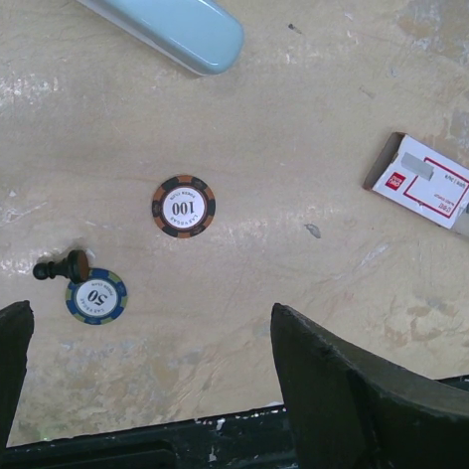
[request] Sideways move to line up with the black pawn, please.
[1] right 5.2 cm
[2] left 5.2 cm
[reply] [2]
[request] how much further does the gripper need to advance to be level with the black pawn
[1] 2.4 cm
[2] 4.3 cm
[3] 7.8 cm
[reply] [3]
